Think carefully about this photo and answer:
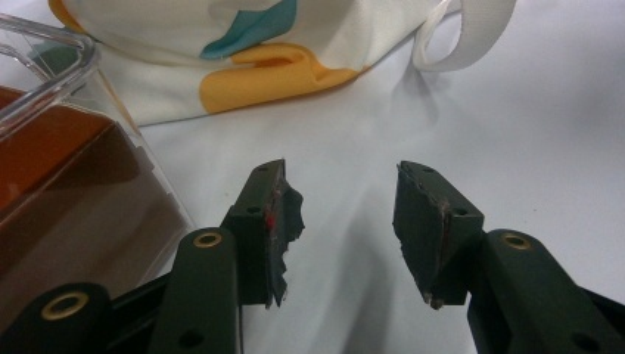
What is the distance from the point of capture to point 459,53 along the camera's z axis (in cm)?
13.4

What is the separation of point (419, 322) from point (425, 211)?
0.049m

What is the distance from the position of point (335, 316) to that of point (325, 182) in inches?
2.23

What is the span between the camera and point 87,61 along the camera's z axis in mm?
63

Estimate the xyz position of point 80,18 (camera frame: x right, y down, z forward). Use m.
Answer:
(-0.113, -0.077, 0.154)

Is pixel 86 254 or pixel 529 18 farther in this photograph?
pixel 529 18

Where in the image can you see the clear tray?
(46, 67)

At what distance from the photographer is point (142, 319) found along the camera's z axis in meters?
0.061

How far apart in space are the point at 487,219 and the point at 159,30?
6.56 inches

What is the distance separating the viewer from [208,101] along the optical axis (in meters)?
0.161

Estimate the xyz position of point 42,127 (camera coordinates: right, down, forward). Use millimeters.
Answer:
(-67, -12, 79)

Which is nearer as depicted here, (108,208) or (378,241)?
(108,208)

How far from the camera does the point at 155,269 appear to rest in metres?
0.109

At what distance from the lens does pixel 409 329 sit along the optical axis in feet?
0.347

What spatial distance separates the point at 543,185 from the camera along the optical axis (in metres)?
0.140

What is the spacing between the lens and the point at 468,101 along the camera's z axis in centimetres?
17.4

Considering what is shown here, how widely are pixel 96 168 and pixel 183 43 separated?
0.096 m

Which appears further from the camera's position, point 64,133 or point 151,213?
point 151,213
